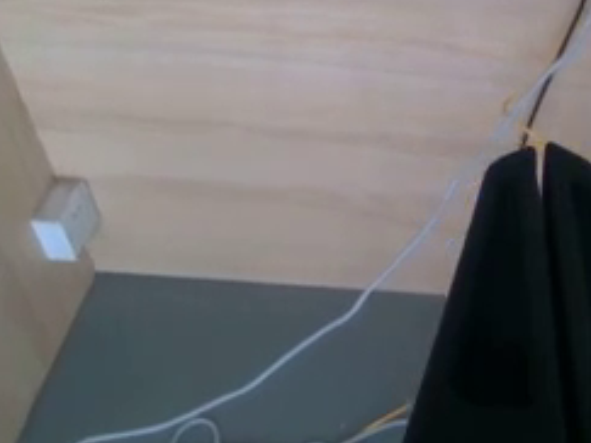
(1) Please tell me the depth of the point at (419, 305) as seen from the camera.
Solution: 1237 millimetres.
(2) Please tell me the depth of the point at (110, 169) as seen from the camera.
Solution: 1188 millimetres.
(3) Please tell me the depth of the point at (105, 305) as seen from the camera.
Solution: 1317 millimetres.
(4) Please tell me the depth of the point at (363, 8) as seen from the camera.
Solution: 905 millimetres.
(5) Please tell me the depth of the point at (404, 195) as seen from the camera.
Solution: 1104 millimetres.
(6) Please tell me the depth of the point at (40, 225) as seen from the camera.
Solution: 1167 millimetres.
